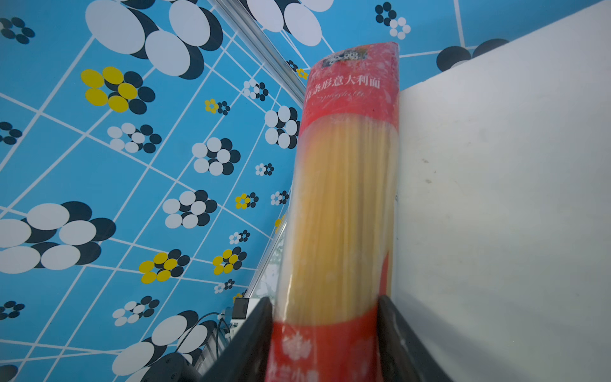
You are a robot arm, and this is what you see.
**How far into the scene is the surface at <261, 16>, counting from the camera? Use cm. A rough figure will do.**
approx. 49 centimeters

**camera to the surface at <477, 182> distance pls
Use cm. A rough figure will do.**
approx. 12 centimeters

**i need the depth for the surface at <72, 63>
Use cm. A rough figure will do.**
approx. 36 centimeters

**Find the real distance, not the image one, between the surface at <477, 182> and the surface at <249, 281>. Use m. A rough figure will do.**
approx. 0.74 meters

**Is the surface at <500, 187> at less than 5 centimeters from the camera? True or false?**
false

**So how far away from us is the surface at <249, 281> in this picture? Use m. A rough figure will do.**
approx. 0.71 meters

